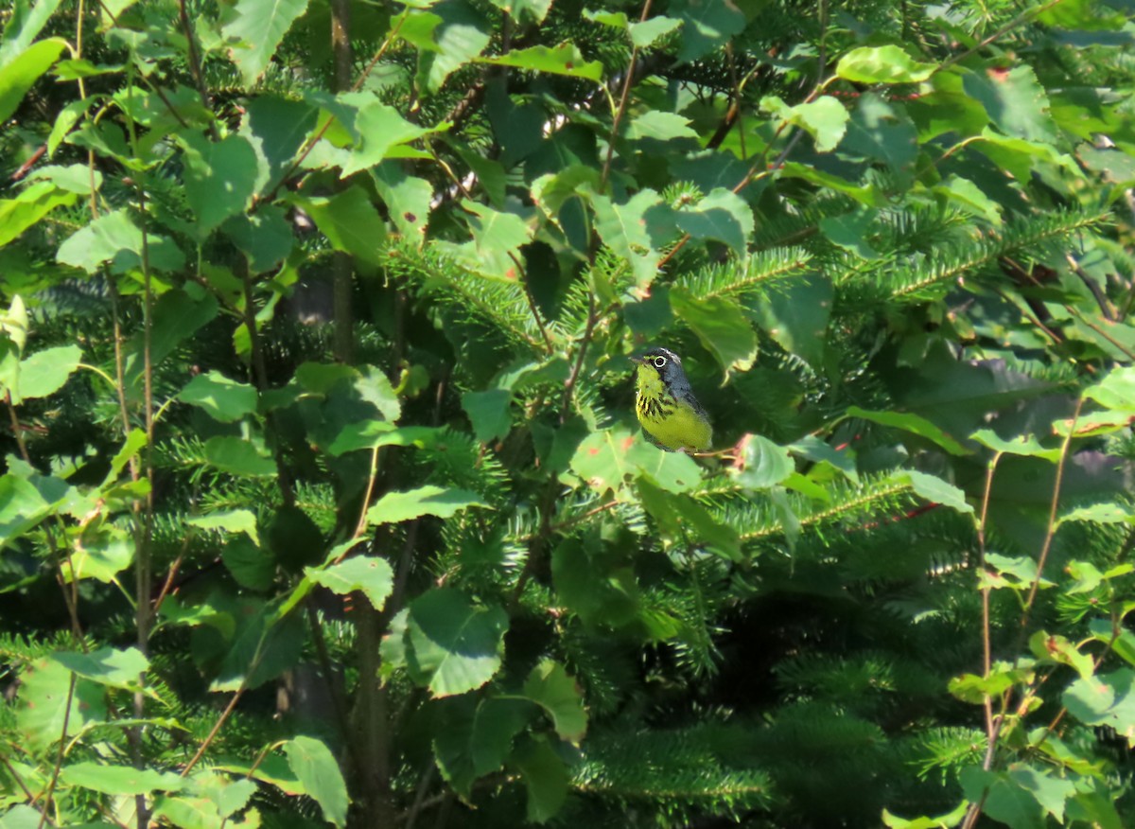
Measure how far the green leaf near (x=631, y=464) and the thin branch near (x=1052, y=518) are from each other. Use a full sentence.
The distance separating the green leaf near (x=631, y=464) and the thin branch near (x=1052, y=518) is roughly 1.3 ft.
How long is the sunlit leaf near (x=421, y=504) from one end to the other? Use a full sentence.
At its longest, the sunlit leaf near (x=421, y=504) measures roughly 0.3 ft.
